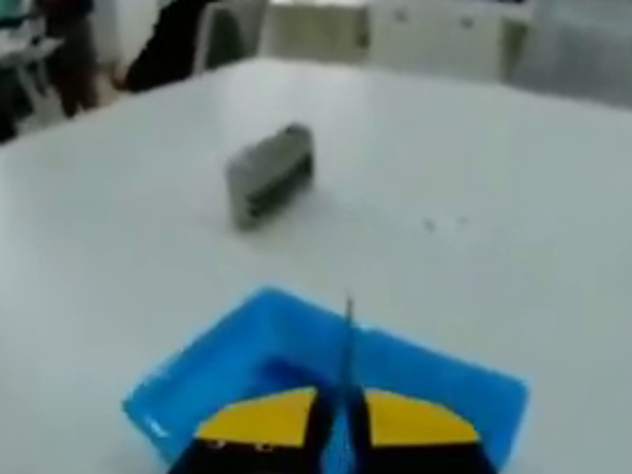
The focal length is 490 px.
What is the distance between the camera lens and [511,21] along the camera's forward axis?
7.511 ft

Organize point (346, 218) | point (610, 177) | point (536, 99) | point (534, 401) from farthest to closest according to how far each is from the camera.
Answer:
point (536, 99) → point (610, 177) → point (346, 218) → point (534, 401)

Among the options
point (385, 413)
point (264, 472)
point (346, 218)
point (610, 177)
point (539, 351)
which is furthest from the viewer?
point (610, 177)

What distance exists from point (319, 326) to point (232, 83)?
0.777 metres

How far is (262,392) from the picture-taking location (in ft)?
0.958

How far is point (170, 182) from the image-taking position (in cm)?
55.5

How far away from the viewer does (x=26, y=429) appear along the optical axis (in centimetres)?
25.4

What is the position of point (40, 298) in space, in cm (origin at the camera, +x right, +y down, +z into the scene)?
(-23.4, 6.1, 36.7)

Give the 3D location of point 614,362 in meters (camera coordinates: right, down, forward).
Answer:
(0.205, 0.097, 0.286)

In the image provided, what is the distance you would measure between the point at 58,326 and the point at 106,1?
15.573 feet

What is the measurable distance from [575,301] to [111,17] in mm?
4887

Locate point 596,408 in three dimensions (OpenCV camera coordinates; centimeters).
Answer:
(17.3, 11.6, 25.7)

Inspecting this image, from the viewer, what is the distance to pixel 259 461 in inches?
3.12

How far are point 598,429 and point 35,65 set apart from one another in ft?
8.012

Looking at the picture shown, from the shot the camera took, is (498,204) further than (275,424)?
Yes

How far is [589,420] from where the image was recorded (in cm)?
25.2

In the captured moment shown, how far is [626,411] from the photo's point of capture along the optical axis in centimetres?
25.0

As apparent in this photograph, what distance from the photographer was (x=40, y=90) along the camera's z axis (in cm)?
200.7

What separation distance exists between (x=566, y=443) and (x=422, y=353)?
10.9cm

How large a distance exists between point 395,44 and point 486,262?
249.0 centimetres

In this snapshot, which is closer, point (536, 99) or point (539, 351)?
point (539, 351)

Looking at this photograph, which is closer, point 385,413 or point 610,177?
point 385,413

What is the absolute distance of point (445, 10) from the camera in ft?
7.734
